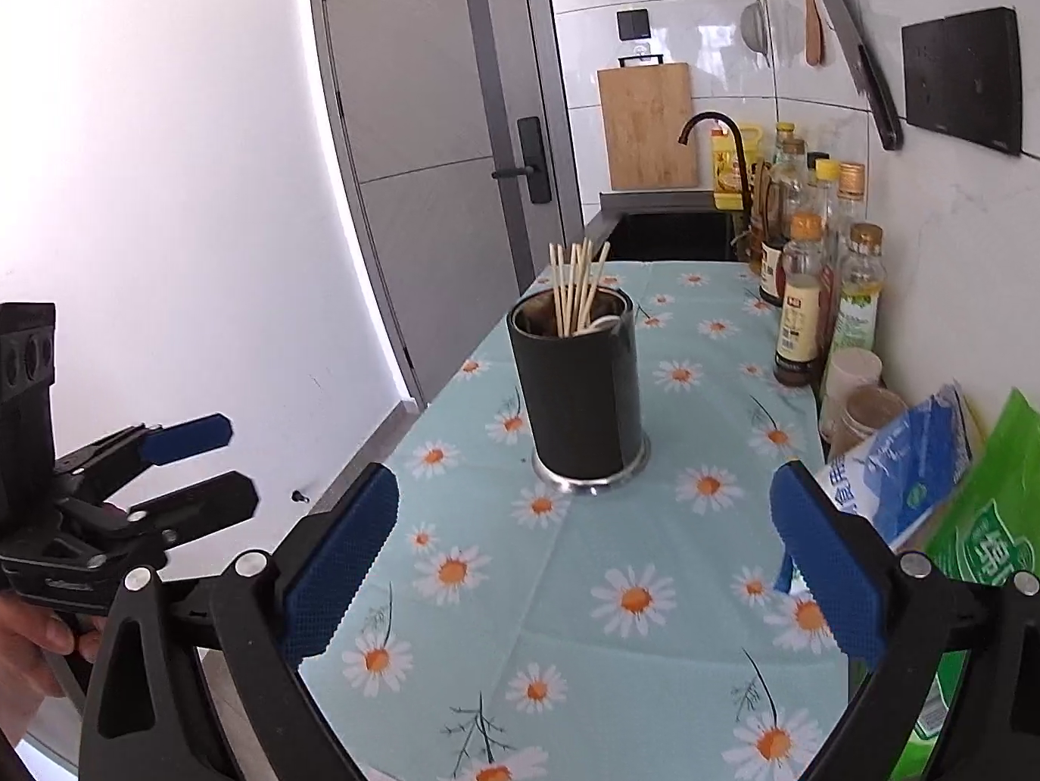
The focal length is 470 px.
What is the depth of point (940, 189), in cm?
26.7
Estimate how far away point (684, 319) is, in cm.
68.3
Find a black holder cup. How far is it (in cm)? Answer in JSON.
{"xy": [580, 382], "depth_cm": 36.3}
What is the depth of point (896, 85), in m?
0.31
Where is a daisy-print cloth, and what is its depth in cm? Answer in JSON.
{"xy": [538, 652], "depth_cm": 27.9}
